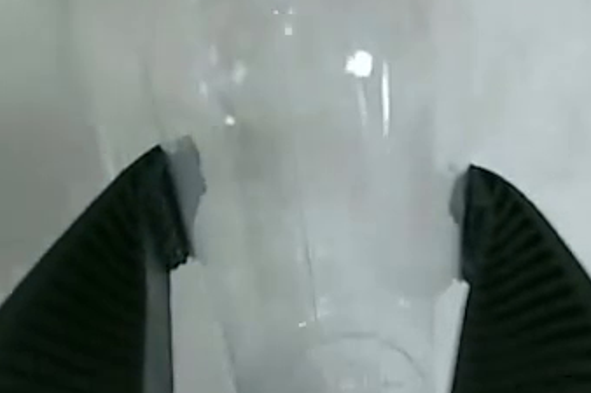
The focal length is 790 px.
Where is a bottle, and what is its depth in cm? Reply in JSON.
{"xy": [291, 67], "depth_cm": 16.2}
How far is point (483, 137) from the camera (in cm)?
17.3
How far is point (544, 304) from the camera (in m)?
0.10
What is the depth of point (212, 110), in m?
0.17
